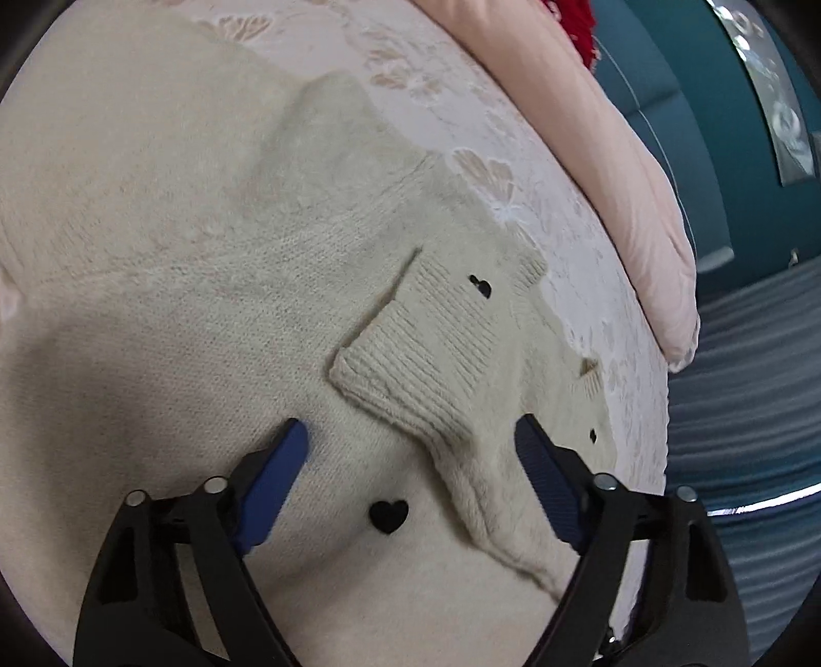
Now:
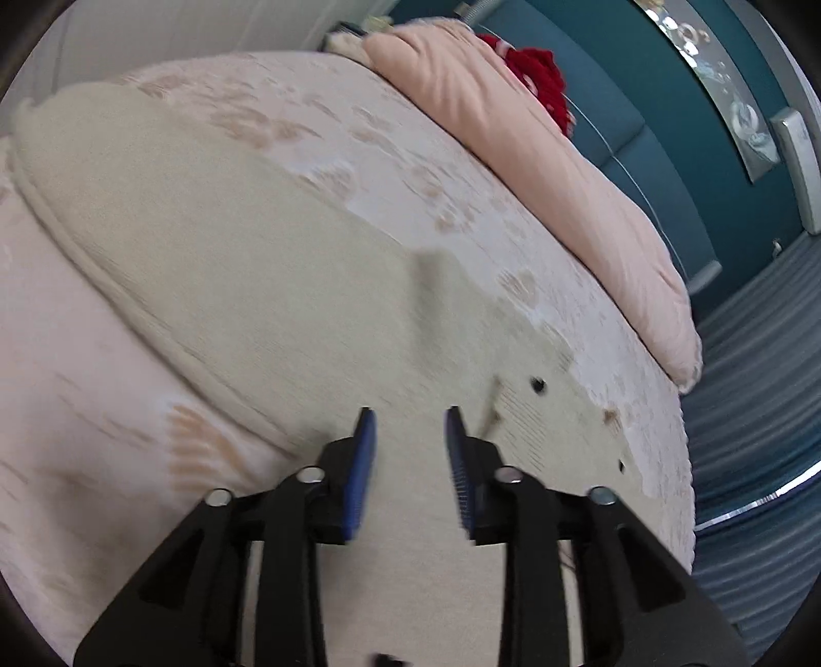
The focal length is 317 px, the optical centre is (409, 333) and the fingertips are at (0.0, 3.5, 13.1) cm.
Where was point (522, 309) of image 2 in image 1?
[483, 196]
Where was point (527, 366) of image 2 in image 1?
[469, 254]
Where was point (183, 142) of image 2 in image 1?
out of view
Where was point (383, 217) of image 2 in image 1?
[288, 54]
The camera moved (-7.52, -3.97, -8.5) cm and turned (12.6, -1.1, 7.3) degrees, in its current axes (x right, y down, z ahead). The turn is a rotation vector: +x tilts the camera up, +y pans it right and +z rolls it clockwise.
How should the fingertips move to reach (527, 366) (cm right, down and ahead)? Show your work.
Match in image 1: (469, 254)
Lens distortion: too large to triangulate
Depth by eye ≈ 29.9 cm
Right of the camera ≈ 11.7 cm
Down from the camera ≈ 3.2 cm
From the fingertips = (right, down, depth) - fingertips = (11.7, 3.2, 29.9) - (0.0, 3.5, 13.1) = (11.7, -0.3, 16.8) cm
Would closing now pinch that exact spot? no
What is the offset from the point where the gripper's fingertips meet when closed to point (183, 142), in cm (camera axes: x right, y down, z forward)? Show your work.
Match in image 1: out of view, so can't triangulate
Depth by eye ≈ 15.8 cm
Right of the camera ≈ -16.9 cm
Down from the camera ≈ -14.3 cm
From the fingertips = (right, down, depth) - fingertips = (-16.9, -14.3, 15.8) - (0.0, 3.5, 13.1) = (-16.9, -17.8, 2.7) cm
Would closing now pinch that exact spot? no
